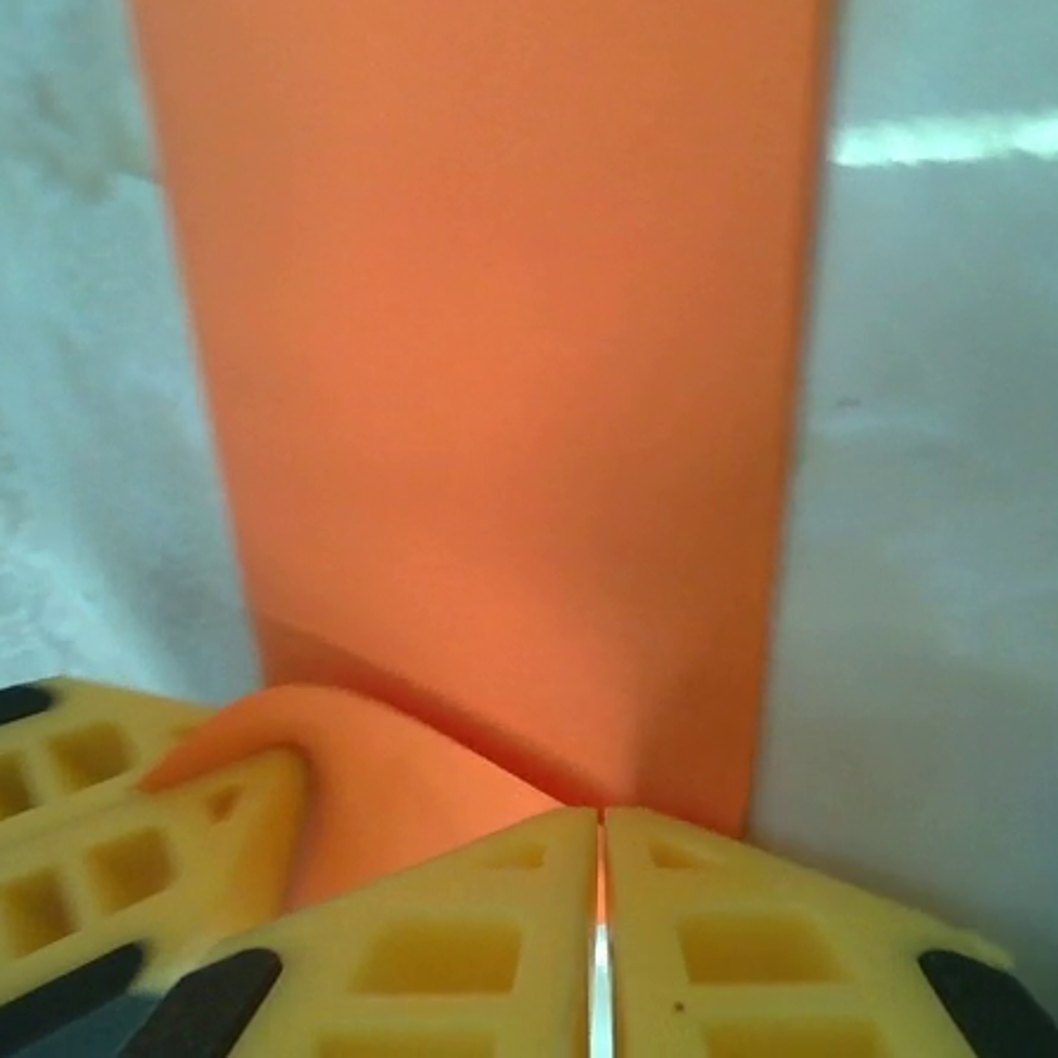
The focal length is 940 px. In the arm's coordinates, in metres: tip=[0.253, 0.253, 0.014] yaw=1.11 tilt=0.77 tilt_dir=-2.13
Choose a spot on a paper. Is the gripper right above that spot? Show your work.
Paper: pixel (504, 394)
Spot straight below the gripper: (640, 824)
Gap right in the picture ≈ -0.017 m
Gap up in the picture ≈ 0.044 m
Picture right, in the arm's axes = (cos(yaw), sin(yaw)) = (cos(1.11), sin(1.11)) = (0.445, 0.896)
Picture up, in the arm's axes = (-sin(yaw), cos(yaw)) = (-0.896, 0.445)
Move = gap right × picture right + gap up × picture up = -0.017 × (0.445, 0.896) + 0.044 × (-0.896, 0.445) = (-0.047, 0.004) m
Goal = tip + move = (0.253, 0.253) + (-0.047, 0.004) = (0.206, 0.257) m
Distance to move = √((-0.047)² + 0.004²) = 0.047 m
Lined up (within 0.02 m)? 0.047 ≥ 0.02, so no
